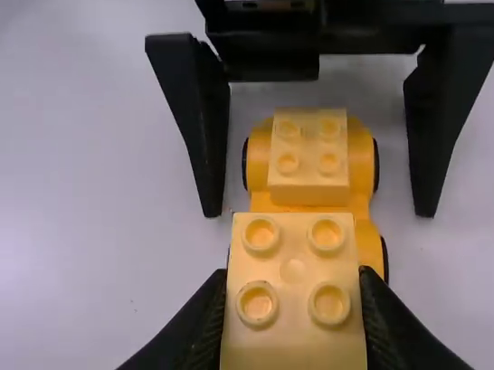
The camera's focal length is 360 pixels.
object width the pale yellow block seen at x=308, y=174	3.1 cm
distance from camera to the pale yellow block seen at x=308, y=174	13.8 cm
